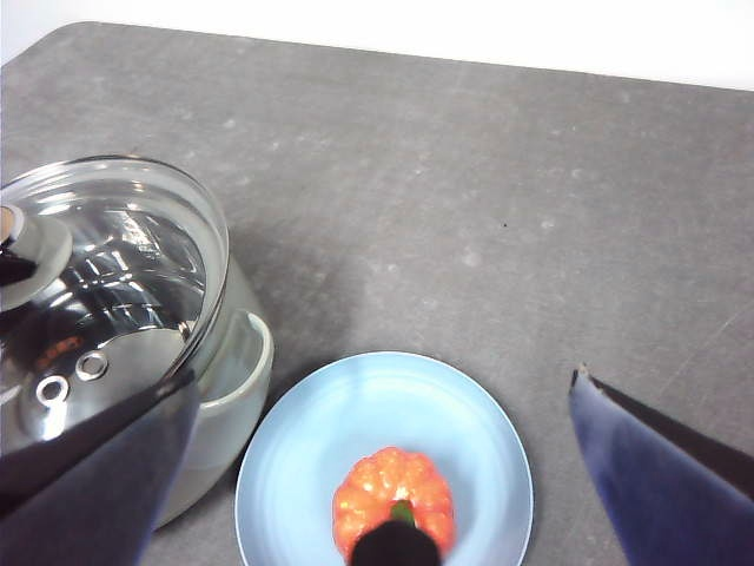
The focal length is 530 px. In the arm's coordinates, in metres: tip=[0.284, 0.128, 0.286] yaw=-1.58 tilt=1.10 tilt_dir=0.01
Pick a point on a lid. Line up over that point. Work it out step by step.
Lid: at (113, 254)
Where the gripper would land: (395, 517)
Gap right in the picture ≈ -0.225 m
Gap up in the picture ≈ 0.230 m
Picture right, in the arm's axes = (cos(yaw), sin(yaw)) = (cos(-1.58), sin(-1.58)) = (-0.009, -1.000)
Picture up, in the arm's axes = (-sin(yaw), cos(yaw)) = (1.000, -0.009)
Move = gap right × picture right + gap up × picture up = -0.225 × (-0.009, -1.000) + 0.230 × (1.000, -0.009) = (0.232, 0.223) m
Target = tip + move = (0.284, 0.128) + (0.232, 0.223) = (0.516, 0.351) m
Length of the move = √(0.232² + 0.223²) = 0.322 m
Lined up before moving (within 0.02 m)? 0.322 ≥ 0.02, so no
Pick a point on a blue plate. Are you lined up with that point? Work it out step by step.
Blue plate: at (365, 403)
Where the gripper would land: (395, 517)
Gap right in the picture ≈ -0.025 m
Gap up in the picture ≈ 0.137 m
Picture right, in the arm's axes = (cos(yaw), sin(yaw)) = (cos(-1.58), sin(-1.58)) = (-0.009, -1.000)
Picture up, in the arm's axes = (-sin(yaw), cos(yaw)) = (1.000, -0.009)
Move = gap right × picture right + gap up × picture up = -0.025 × (-0.009, -1.000) + 0.137 × (1.000, -0.009) = (0.137, 0.024) m
Target = tip + move = (0.284, 0.128) + (0.137, 0.024) = (0.421, 0.152) m
Length of the move = √(0.137² + 0.024²) = 0.139 m
Lined up (within 0.02 m)? 0.139 ≥ 0.02, so no
